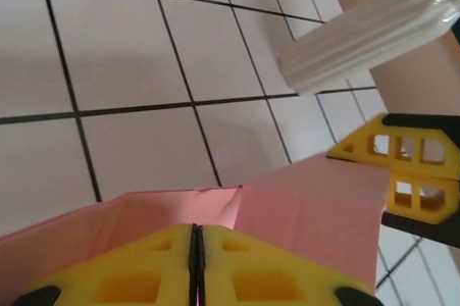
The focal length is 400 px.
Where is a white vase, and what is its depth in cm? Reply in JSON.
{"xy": [419, 11], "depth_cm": 32.7}
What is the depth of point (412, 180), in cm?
17.3
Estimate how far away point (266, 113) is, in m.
0.373
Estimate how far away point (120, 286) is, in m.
0.071
